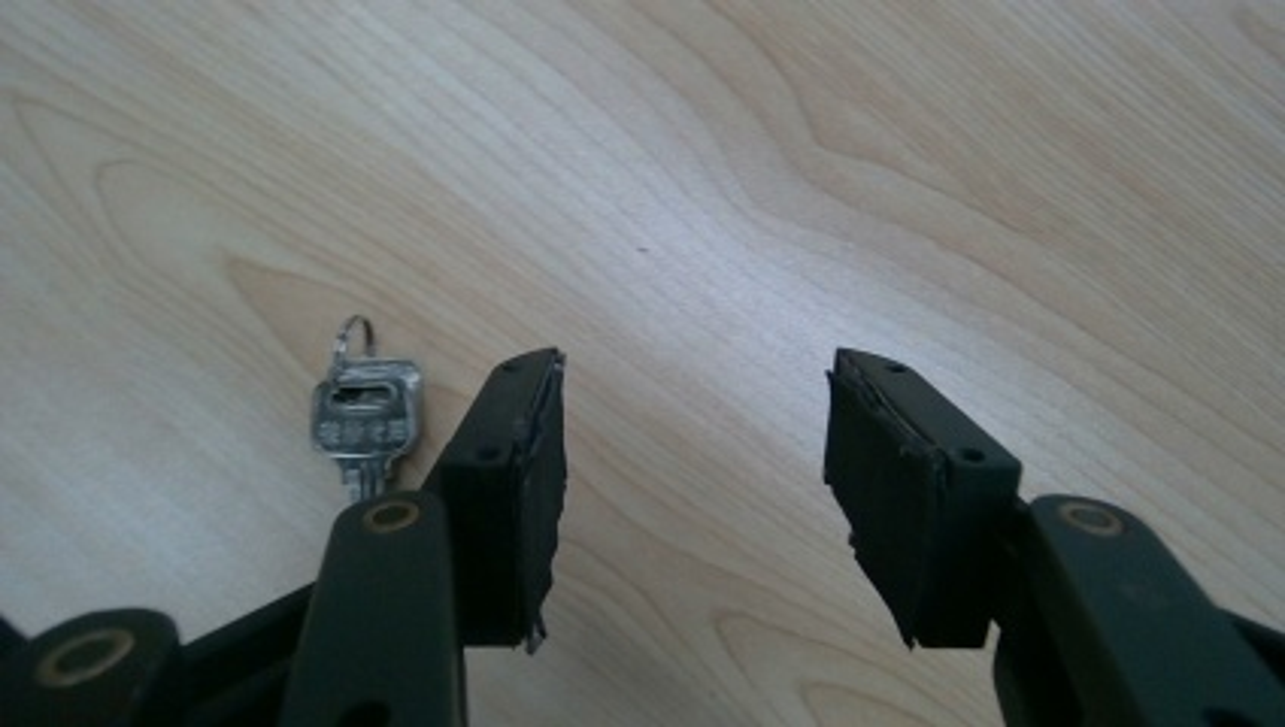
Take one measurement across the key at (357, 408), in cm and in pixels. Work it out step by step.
True size ≈ 2.6 cm
Endpoints: (315, 391), (419, 433)
Size in pixels = √((419 − 315)² + (433 − 391)²) = 112 px
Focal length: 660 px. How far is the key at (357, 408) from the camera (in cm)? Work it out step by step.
Distance from the camera = focal length × true size ÷ size in pixels = 660 × 2.6 ÷ 112 = 15.3 cm
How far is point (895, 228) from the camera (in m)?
0.18
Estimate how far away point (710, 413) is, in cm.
17.5
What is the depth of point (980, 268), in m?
0.18
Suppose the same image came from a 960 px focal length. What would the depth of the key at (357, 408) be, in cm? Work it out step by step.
Distance from the camera = focal length × true size ÷ size in pixels = 960 × 2.6 ÷ 112 = 22.3 cm
